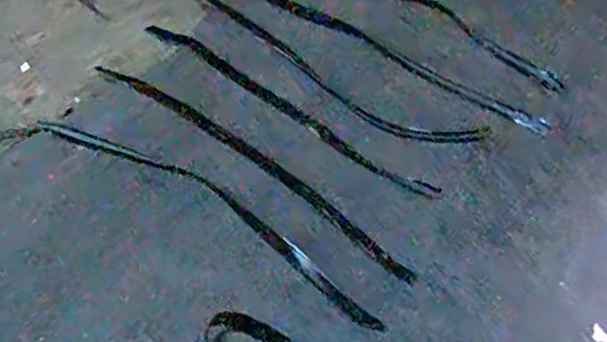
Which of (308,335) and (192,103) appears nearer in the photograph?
(308,335)

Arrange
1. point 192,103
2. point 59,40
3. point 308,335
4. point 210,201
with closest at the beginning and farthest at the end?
point 308,335 → point 210,201 → point 192,103 → point 59,40

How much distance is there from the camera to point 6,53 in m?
0.837

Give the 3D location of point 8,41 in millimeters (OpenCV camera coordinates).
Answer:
(-409, -180, 840)

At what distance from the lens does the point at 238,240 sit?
648mm

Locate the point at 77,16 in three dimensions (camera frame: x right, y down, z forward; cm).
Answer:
(-32.2, -22.1, 86.3)

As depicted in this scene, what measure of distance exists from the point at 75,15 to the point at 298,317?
1.829 feet

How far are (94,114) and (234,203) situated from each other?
0.232 meters

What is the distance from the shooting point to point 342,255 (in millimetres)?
634

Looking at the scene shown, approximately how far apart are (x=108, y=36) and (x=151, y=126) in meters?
0.213

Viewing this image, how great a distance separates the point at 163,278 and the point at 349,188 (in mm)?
223

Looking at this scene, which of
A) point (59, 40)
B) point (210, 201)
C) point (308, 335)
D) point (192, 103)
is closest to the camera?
point (308, 335)

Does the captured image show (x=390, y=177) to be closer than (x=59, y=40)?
Yes

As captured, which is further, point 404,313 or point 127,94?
point 127,94

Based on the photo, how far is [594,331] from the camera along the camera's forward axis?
0.586m

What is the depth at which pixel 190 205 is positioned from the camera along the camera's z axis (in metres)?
0.667

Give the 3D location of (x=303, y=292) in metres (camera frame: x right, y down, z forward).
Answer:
(0.000, 0.122, 0.611)

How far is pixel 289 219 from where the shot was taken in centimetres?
65.4

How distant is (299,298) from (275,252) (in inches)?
2.29

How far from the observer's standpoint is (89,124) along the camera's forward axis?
2.440 feet

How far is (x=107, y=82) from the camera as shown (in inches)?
31.36

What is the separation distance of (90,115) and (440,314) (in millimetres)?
480

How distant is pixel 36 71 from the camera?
840 mm
